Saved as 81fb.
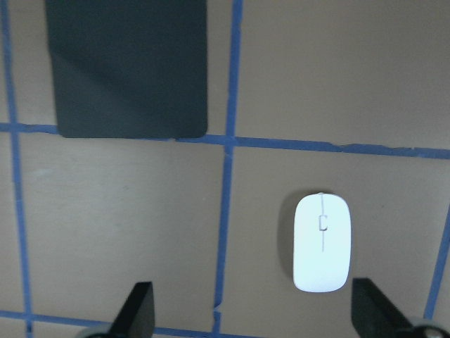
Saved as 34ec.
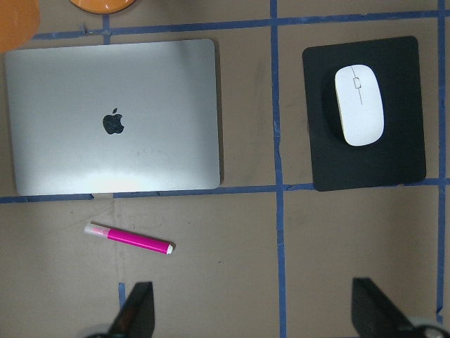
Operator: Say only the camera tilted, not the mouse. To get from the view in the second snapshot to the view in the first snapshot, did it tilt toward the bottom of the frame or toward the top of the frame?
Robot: toward the top of the frame
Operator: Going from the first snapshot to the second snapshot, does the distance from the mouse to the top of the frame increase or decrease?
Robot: decrease
